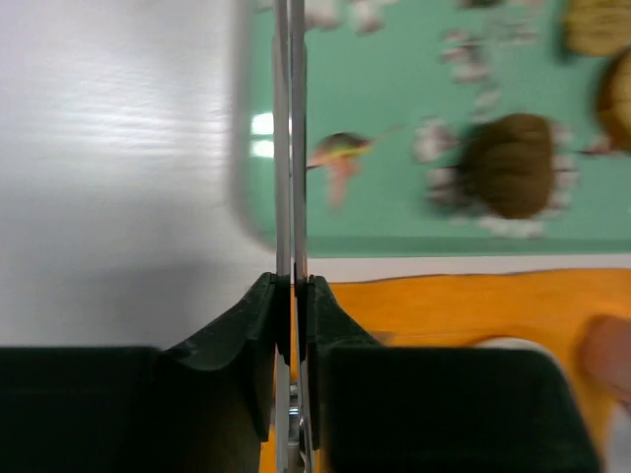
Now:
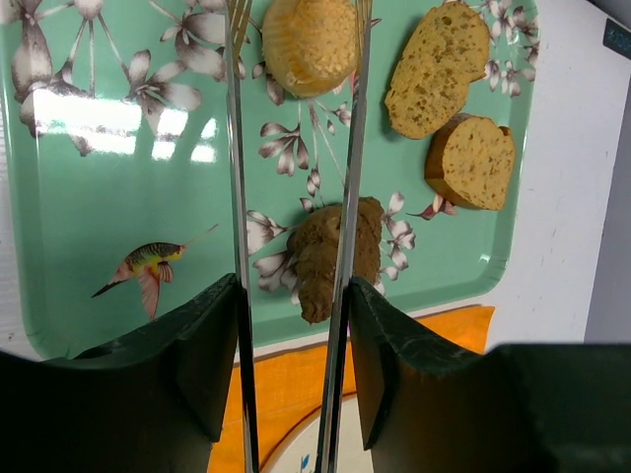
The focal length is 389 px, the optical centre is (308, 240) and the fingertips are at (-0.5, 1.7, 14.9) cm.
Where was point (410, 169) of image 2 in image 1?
[580, 101]
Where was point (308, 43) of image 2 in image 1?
out of view
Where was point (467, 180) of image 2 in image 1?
out of view
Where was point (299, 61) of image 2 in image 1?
out of view
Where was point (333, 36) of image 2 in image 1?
out of view
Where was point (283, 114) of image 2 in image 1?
[463, 21]
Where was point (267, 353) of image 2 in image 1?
[424, 273]
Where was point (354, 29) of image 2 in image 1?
out of view
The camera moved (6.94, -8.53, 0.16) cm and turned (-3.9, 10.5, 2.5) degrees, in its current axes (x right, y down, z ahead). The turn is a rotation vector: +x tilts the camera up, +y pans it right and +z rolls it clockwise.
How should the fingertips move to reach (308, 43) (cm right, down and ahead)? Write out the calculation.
Match in image 1: out of view, so can't triangulate
Depth ≈ 22.8 cm
Right of the camera = (x - centre x) * depth / focal length = (308 - 308) * 22.8 / 389 = 0.0 cm
Down from the camera = (y - centre y) * depth / focal length = (43 - 240) * 22.8 / 389 = -11.5 cm
Offset = (right, down, depth) - fingertips = (0.0, -11.5, 22.8) - (-0.5, 1.7, 14.9) = (0.5, -13.2, 7.9) cm
Is that point where the fingertips would close? no
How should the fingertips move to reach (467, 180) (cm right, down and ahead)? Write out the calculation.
Match in image 1: out of view, so can't triangulate
Depth ≈ 35.6 cm
Right of the camera ≈ 14.8 cm
Down from the camera ≈ -5.5 cm
Offset = (right, down, depth) - fingertips = (14.8, -5.5, 35.6) - (-0.5, 1.7, 14.9) = (15.3, -7.2, 20.7) cm
Is that point where the fingertips would close? no
